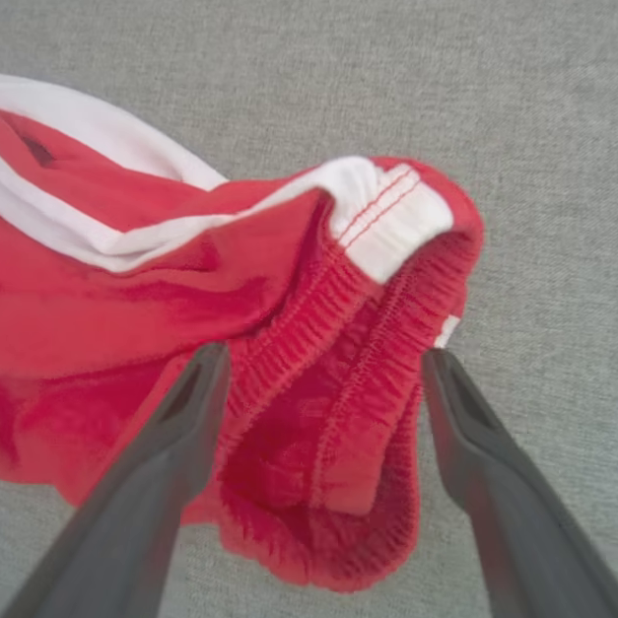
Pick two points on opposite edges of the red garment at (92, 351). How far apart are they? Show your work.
Actual size ≈ 13.2 cm
Edges: (60, 491), (146, 124)
Apparent size = √((146 − 60)² + (491 − 124)²) = 377 px
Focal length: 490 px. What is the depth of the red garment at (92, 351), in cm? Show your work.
Distance = focal length × actual size / apparent size = 490 × 13.2 / 377 = 17.2 cm
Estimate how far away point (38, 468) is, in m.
0.17
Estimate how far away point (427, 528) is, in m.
0.15
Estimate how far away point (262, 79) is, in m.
0.18
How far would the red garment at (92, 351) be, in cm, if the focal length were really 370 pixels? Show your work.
Distance = focal length × actual size / apparent size = 370 × 13.2 / 377 = 13.0 cm
